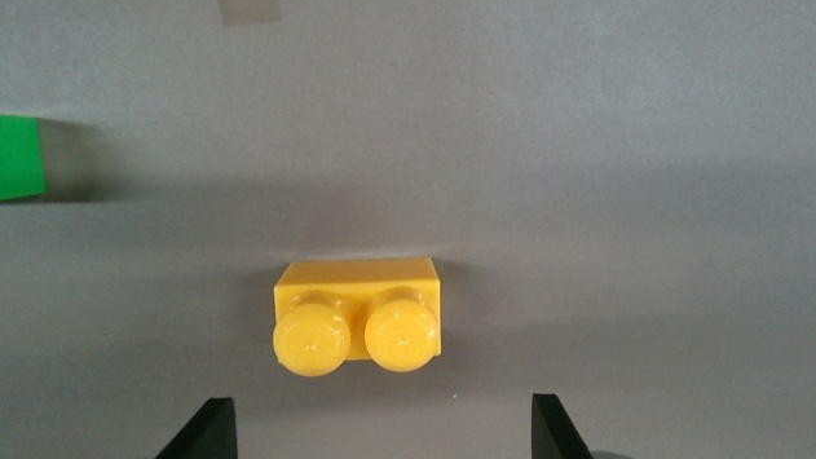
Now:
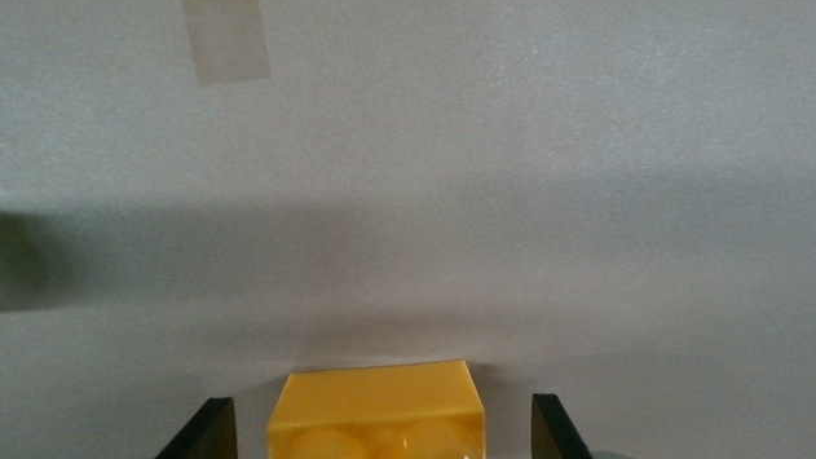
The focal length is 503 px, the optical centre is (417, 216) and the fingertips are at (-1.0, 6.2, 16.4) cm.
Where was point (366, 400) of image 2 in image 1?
[351, 276]
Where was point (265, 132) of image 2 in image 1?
[275, 66]
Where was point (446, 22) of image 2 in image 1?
out of view
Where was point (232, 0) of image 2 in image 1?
out of view
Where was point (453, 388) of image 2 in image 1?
[418, 271]
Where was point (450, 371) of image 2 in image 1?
[418, 262]
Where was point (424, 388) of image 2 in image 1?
[396, 271]
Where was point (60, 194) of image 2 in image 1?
[111, 110]
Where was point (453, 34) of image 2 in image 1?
out of view
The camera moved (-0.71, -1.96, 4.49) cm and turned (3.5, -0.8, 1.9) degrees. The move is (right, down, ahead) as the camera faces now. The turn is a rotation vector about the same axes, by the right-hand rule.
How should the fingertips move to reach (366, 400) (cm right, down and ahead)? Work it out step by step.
Match in image 1: (351, 276)
Lens distortion: small
Corrected for the turn = (351, 276) rotated by (-3.5, 0.8, -1.9) degrees = (360, 309)
Parallax in y = 309 − 400 = -91 px
Pixels from centre = 309 − 216 = 93 px
Depth = (focal length × move down − pixels from centre × move ahead) / parallax = (503 × (-1.96) − 93 × 4.49) / (-91) = (-985.88 − 417.57) / (-91) = -1403.45 / (-91) = 15.4 cm
Right of the camera = (x − centre x) × depth / focal length = (366 − 417) × 15.4 / 503 = -1.6 cm
Down from the camera = (y − centre y) × depth / focal length = (400 − 216) × 15.4 / 503 = 5.6 cm
Offset = (right, down, depth) − fingertips = (-1.6, 5.6, 15.4) − (-1.0, 6.2, 16.4) = (-0.6, -0.6, -1.0) cm
Would the fingertips close on that exact spot? yes
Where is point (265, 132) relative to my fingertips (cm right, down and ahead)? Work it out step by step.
Match in image 1: (275, 66)
Lens distortion: small
Corrected for the turn = (275, 66) rotated by (-3.5, 0.8, -1.9) degrees = (280, 104)
Parallax in y = 104 − 132 = -28 px
Pixels from centre = 104 − 216 = -112 px
Depth = (focal length × move down − pixels from centre × move ahead) / parallax = (503 × (-1.96) − (-112) × 4.49) / (-28) = (-985.88 − (-502.88)) / (-28) = -483 / (-28) = 17.2 cm
Right of the camera = (x − centre x) × depth / focal length = (265 − 417) × 17.2 / 503 = -5.2 cm
Down from the camera = (y − centre y) × depth / focal length = (132 − 216) × 17.2 / 503 = -2.9 cm
Offset = (right, down, depth) − fingertips = (-5.2, -2.9, 17.2) − (-1.0, 6.2, 16.4) = (-4.2, -9.1, 0.8) cm
Would the fingertips close on that exact spot? no
